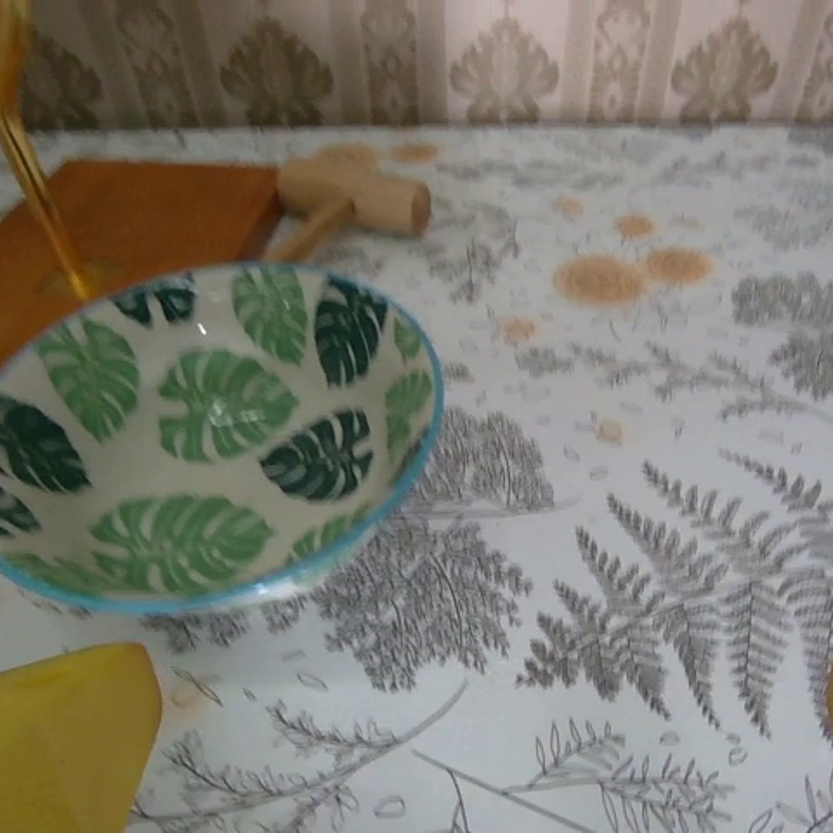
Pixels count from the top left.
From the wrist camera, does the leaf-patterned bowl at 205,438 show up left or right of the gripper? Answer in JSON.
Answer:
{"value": "left"}
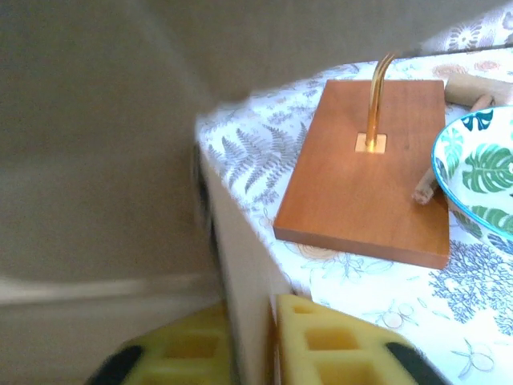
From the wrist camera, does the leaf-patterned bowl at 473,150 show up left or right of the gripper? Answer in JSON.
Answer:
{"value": "right"}
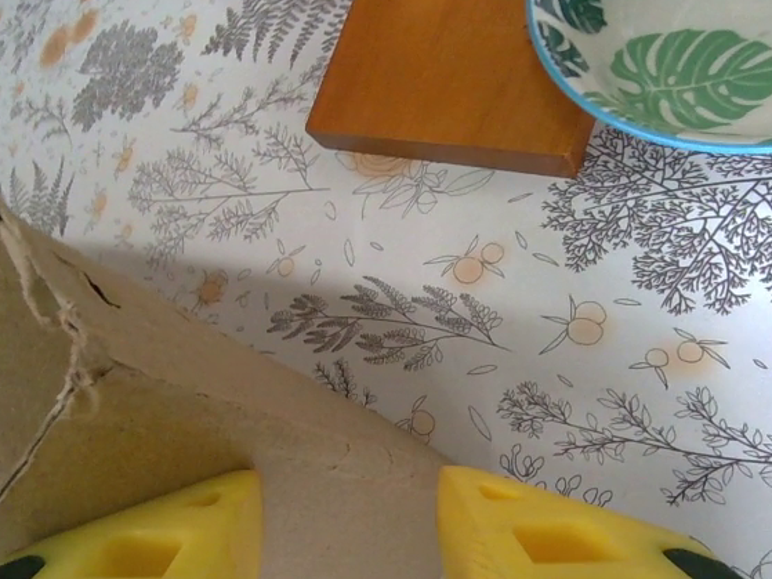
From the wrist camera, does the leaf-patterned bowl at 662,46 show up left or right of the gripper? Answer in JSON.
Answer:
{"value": "right"}
